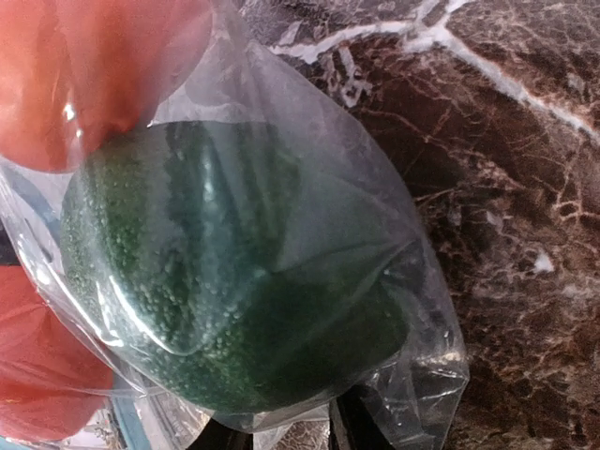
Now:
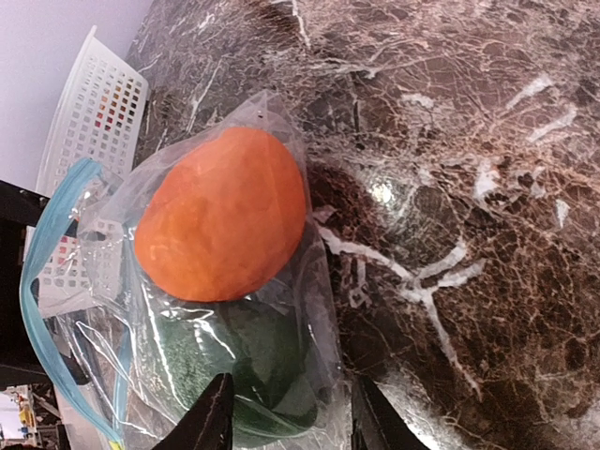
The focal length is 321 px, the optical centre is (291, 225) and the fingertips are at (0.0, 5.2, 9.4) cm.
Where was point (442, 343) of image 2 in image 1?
[493, 80]
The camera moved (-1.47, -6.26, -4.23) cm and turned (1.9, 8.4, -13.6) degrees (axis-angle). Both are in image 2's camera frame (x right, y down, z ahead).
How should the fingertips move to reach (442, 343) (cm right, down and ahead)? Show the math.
Match in image 1: (493, 80)
Lens distortion: too large to triangulate
Depth ~ 10.4 cm
Right of the camera ~ 5.5 cm
Down from the camera ~ 4.3 cm
From the fingertips = (right, down, depth) - fingertips = (5.5, 4.3, 10.4) - (0.0, 5.2, 9.4) = (5.5, -0.9, 1.0) cm
Between the fingers? no
